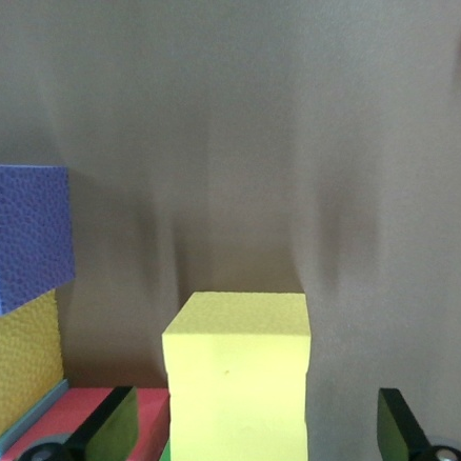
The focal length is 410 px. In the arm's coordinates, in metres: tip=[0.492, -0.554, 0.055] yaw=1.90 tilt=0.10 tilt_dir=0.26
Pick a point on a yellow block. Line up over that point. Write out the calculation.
Yellow block: pixel (237, 380)
Where the gripper would land: (257, 411)
Gap right in the picture ~ -0.007 m
Gap up in the picture ~ 0.015 m
Picture right, in the arm's axes = (cos(yaw), sin(yaw)) = (cos(1.90), sin(1.90)) = (-0.323, 0.946)
Picture up, in the arm's axes = (-sin(yaw), cos(yaw)) = (-0.946, -0.323)
Move = gap right * picture right + gap up * picture up = -0.007 * (-0.323, 0.946) + 0.015 * (-0.946, -0.323) = (-0.012, -0.011) m
Goal = tip + move = (0.492, -0.554) + (-0.012, -0.011) = (0.480, -0.565) m
Length of the move = sqrt((-0.012)**2 + (-0.011)**2) = 0.016 m
Already lined up (within 0.02 m)? 0.016 < 0.02, so yes
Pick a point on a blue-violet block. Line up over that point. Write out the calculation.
Blue-violet block: pixel (5, 237)
Where the gripper would land: (257, 411)
Gap right in the picture ~ -0.102 m
Gap up in the picture ~ 0.071 m
Picture right, in the arm's axes = (cos(yaw), sin(yaw)) = (cos(1.90), sin(1.90)) = (-0.323, 0.946)
Picture up, in the arm's axes = (-sin(yaw), cos(yaw)) = (-0.946, -0.323)
Move = gap right * picture right + gap up * picture up = -0.102 * (-0.323, 0.946) + 0.071 * (-0.946, -0.323) = (-0.034, -0.119) m
Goal = tip + move = (0.492, -0.554) + (-0.034, -0.119) = (0.458, -0.673) m
Length of the move = sqrt((-0.034)**2 + (-0.119)**2) = 0.124 m
Already lined up (within 0.02 m)? 0.124 >= 0.02, so no
